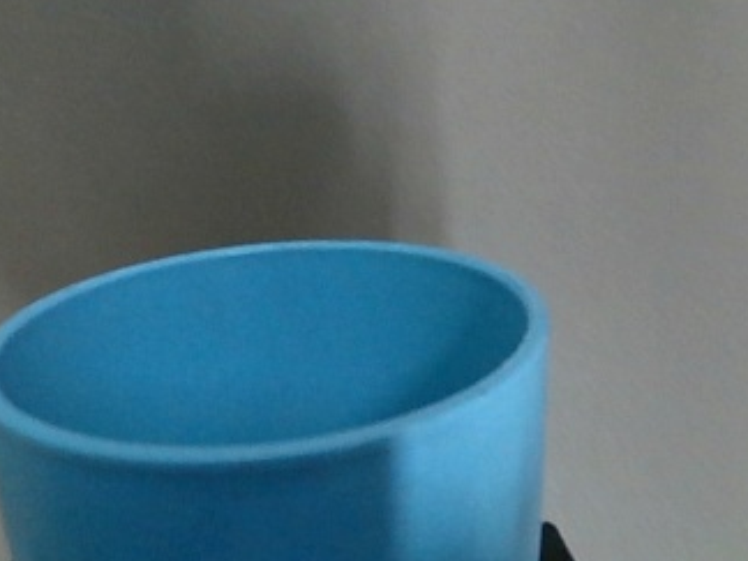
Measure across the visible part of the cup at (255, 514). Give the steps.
True span ≈ 7.0 cm
Edges: (1, 514), (541, 514)
Span in the image = 541 − 1 = 540 px
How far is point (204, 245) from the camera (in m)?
0.198
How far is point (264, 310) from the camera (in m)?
0.156
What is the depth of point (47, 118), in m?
0.192
